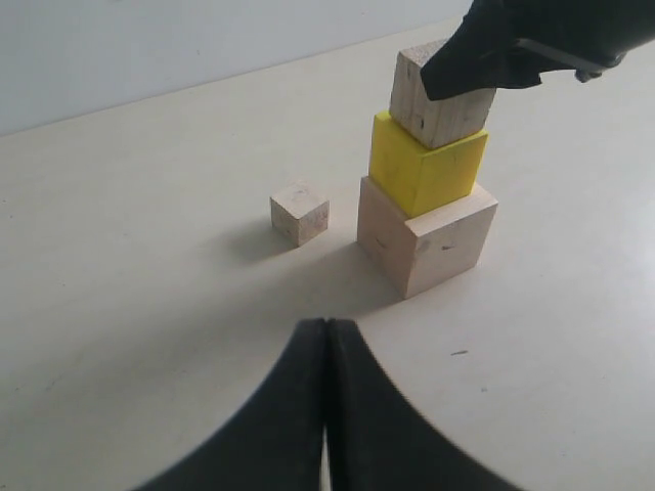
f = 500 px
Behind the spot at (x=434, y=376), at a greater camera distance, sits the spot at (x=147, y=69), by 25 centimeters.
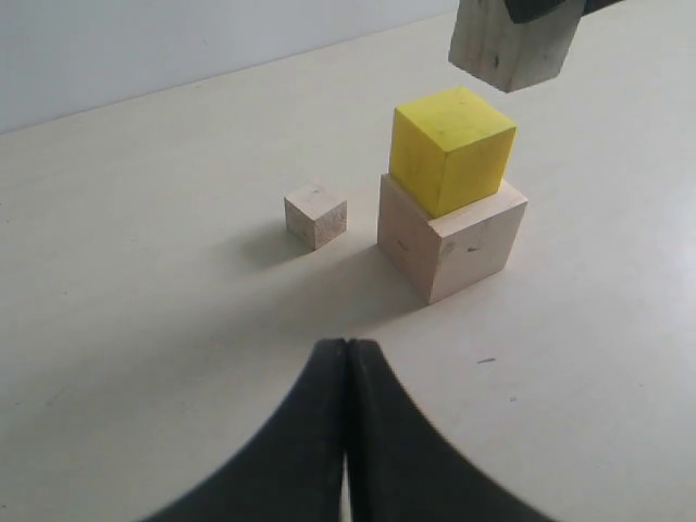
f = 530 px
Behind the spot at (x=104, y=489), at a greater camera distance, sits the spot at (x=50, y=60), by 23 centimeters.
